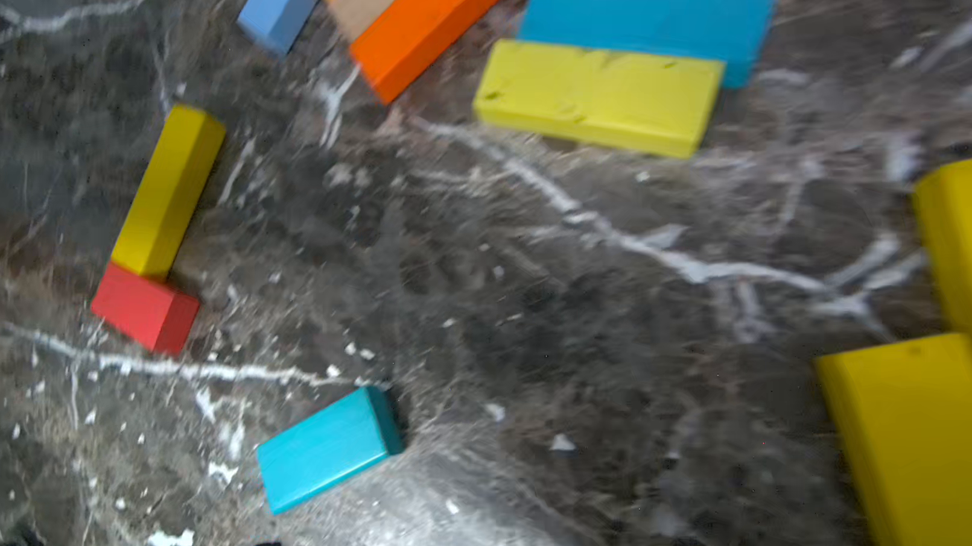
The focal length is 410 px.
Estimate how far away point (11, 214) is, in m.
0.29
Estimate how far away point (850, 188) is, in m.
0.14
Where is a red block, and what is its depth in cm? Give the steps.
Position in the image: (136, 305)
Opposite edges: (131, 338), (156, 283)
Span in the image = √((156 − 131)² + (338 − 283)²) = 60 px
Real span ≈ 3.0 cm
Distance = focal length × real span ÷ span in the image = 410 × 3.0 ÷ 60 = 20.5 cm
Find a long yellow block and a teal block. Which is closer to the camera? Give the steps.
Long yellow block: at (177, 174), depth ≈ 22.4 cm
Teal block: at (350, 435), depth ≈ 16.7 cm
Depths: 16.7 < 22.4
Closer to the camera: teal block
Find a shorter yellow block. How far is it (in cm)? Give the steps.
Position in the image: (635, 101)
Opposite edges: (484, 73), (710, 111)
Span in the image = √((710 − 484)² + (111 − 73)²) = 229 px
Real span ≈ 8.9 cm
Distance = focal length × real span ÷ span in the image = 410 × 8.9 ÷ 229 = 15.9 cm
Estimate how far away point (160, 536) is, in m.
0.21
